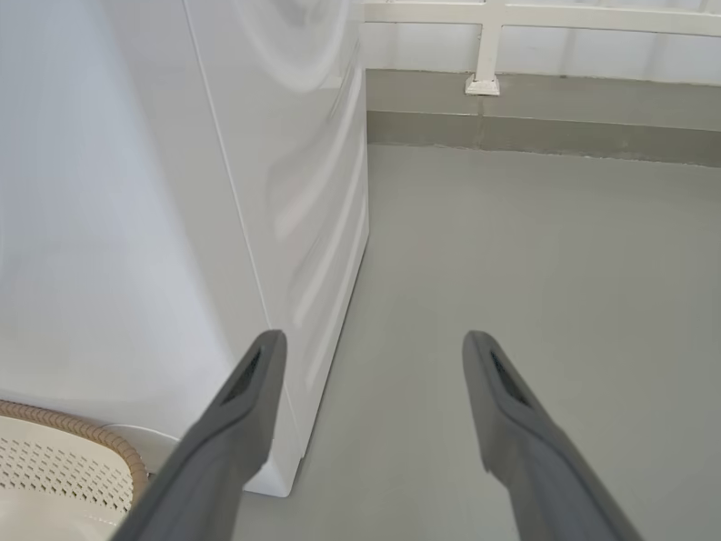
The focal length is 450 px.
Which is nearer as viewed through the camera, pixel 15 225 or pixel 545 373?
pixel 15 225

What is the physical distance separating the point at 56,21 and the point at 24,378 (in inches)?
11.80

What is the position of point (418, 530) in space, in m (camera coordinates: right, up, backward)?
(0.056, -0.256, -0.416)

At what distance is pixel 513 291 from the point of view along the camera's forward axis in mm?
671

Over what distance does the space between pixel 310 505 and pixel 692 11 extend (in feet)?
3.831

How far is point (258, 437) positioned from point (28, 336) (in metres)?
0.291

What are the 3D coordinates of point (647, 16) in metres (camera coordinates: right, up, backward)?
(0.579, 0.513, -0.924)

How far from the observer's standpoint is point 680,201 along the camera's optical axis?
83.8 centimetres

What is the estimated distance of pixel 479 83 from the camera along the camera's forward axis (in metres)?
1.049

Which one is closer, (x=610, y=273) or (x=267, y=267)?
(x=267, y=267)

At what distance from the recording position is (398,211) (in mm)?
837

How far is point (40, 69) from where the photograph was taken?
0.534ft

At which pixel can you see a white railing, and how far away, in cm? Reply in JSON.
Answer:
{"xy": [596, 21], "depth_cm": 95.3}

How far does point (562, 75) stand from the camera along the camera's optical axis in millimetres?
1143

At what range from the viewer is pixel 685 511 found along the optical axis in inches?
16.59

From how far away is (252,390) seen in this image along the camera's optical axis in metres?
0.084

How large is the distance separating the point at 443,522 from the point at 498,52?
3.520ft

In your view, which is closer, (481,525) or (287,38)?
(287,38)
